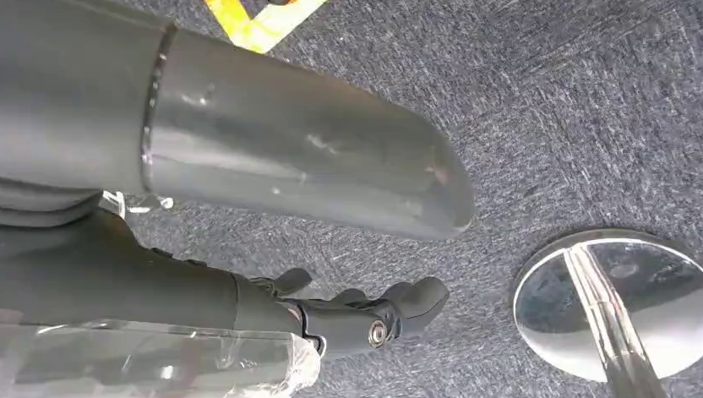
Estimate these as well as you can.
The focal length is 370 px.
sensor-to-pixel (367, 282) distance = 798 mm.
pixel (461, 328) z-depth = 759 mm.
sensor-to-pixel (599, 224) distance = 606 mm.
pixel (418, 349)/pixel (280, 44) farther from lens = Pixel (418, 349).
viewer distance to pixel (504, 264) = 684 mm.
